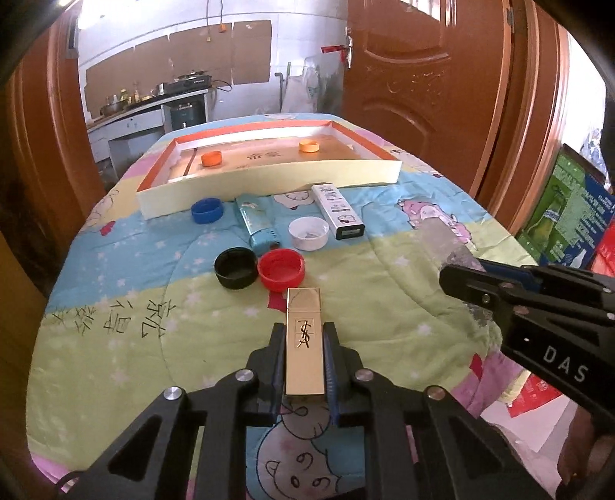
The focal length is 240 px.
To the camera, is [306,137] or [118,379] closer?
[118,379]

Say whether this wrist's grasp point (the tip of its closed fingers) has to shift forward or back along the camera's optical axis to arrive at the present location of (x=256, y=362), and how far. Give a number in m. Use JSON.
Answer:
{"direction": "back", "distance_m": 0.041}

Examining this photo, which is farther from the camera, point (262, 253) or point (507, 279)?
point (262, 253)

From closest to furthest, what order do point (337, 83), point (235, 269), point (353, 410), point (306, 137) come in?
point (353, 410) < point (235, 269) < point (306, 137) < point (337, 83)

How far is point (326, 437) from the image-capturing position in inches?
3.53

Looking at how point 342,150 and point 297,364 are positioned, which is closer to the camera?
point 297,364

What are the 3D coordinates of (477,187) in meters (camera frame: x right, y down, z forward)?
(0.476, -0.225, 0.499)

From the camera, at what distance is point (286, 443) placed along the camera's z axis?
0.286 ft

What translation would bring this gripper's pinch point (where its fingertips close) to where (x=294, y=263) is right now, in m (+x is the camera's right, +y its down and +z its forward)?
(-0.007, -0.038, 0.027)

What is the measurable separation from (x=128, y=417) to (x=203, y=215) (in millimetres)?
168

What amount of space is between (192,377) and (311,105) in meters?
1.610

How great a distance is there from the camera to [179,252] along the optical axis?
0.172m

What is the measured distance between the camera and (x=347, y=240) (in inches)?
7.32

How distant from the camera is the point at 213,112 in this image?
5.203ft

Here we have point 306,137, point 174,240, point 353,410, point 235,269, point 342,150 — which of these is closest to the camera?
point 353,410

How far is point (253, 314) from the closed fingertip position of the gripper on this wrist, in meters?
0.032

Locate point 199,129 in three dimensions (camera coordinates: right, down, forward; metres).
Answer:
(-0.284, -0.374, 0.506)

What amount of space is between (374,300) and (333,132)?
14.50 inches

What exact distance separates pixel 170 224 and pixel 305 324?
168 mm

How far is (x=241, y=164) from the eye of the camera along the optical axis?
28.5 centimetres

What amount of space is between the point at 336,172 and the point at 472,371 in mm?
220

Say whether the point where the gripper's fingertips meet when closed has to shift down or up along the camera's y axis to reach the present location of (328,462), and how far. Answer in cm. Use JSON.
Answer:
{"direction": "down", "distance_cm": 5.3}

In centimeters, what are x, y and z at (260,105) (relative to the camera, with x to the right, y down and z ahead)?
(-39.6, -144.7, 169.5)

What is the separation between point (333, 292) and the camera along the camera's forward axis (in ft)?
0.493

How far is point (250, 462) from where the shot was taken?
0.079 meters

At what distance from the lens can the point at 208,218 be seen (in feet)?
0.637

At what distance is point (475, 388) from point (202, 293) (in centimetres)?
18.4
